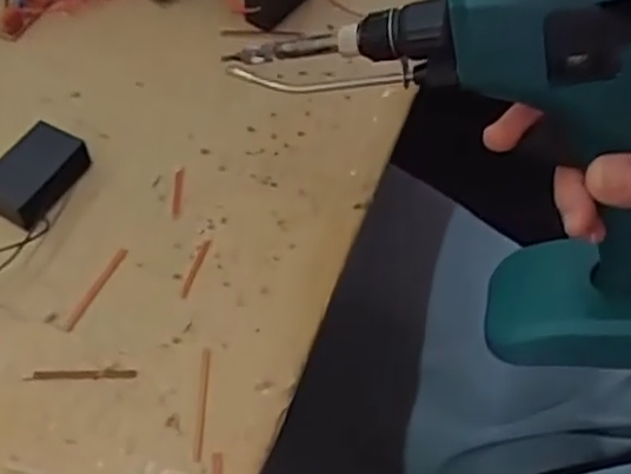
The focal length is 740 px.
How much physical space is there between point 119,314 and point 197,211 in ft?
0.216

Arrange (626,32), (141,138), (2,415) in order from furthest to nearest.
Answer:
(141,138)
(2,415)
(626,32)

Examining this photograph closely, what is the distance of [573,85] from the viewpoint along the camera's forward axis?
282 millimetres

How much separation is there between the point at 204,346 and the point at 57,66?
0.187 meters

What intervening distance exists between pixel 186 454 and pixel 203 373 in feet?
0.114

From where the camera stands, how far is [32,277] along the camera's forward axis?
1.091 ft

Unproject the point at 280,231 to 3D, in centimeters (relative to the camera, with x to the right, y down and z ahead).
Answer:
(-1.7, -0.3, 35.5)

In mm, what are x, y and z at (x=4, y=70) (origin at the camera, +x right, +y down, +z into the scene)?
(-169, -91, 397)

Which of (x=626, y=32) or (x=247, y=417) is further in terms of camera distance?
(x=247, y=417)

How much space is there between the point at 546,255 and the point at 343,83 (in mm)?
137

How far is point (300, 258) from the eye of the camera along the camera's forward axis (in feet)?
1.146

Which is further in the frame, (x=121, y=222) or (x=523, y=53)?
(x=121, y=222)

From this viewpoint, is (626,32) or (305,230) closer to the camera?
(626,32)

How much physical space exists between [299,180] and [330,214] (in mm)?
24

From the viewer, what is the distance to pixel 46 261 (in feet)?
1.104

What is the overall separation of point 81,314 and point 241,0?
0.220 meters

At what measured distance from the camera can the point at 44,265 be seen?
33.5 centimetres

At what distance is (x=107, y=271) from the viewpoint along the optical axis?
13.17 inches

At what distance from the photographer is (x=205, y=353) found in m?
0.318

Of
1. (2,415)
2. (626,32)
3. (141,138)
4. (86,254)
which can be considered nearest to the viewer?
(626,32)

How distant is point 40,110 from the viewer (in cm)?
39.3

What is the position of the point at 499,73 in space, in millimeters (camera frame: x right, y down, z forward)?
(69, -62, 285)

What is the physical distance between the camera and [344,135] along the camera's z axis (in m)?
0.386
